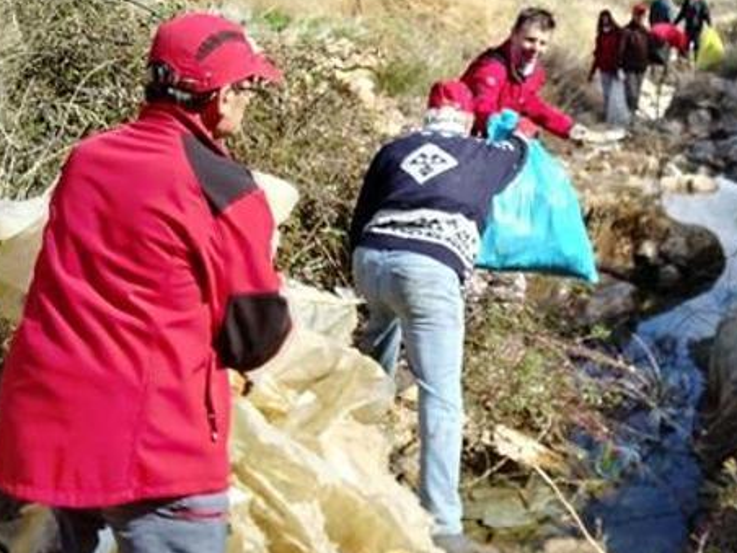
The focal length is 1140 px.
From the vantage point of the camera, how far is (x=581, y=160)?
31.2ft

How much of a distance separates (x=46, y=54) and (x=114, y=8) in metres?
0.55

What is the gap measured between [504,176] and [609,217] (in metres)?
3.92

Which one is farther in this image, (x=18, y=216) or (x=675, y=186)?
(x=675, y=186)

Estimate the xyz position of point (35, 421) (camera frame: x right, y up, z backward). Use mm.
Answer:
(-631, -275, -2261)

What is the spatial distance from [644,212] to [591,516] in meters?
3.48

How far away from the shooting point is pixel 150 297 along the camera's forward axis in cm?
222

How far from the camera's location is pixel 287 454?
9.04ft

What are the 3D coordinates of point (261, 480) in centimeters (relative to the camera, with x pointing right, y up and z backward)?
(-25, -48, -276)

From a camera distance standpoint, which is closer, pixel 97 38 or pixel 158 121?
pixel 158 121

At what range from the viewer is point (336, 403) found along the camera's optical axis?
3.12 metres

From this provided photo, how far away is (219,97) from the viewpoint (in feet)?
7.59

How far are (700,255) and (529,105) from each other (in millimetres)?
2868

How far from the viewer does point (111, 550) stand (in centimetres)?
272

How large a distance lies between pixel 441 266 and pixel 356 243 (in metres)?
0.36

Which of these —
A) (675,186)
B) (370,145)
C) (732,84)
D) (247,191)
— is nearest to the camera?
(247,191)

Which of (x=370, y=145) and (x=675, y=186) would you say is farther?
(x=675, y=186)

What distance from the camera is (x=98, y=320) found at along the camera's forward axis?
87.6 inches

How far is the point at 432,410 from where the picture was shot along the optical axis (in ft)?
11.3

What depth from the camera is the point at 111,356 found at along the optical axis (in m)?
2.22

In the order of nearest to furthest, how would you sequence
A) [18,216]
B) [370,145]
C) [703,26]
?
[18,216], [370,145], [703,26]

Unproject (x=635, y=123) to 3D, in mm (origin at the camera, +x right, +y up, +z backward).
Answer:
(2904, 1671, -12178)

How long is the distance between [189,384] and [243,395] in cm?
71
